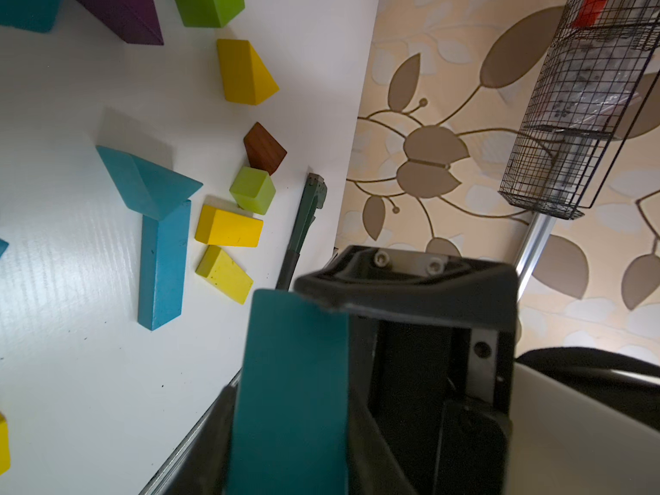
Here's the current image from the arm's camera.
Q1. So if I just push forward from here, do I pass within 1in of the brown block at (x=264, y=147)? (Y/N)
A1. N.

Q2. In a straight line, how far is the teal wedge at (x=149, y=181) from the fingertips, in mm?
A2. 126mm.

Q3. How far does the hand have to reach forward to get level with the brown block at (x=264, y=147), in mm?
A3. 227mm.

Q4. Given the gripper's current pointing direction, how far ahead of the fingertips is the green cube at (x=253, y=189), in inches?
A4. 8in.

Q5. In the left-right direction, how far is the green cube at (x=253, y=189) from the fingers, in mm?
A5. 32mm to the left.

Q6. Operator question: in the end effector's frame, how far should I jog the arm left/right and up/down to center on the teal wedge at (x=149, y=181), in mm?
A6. 76mm to the left, 41mm up.

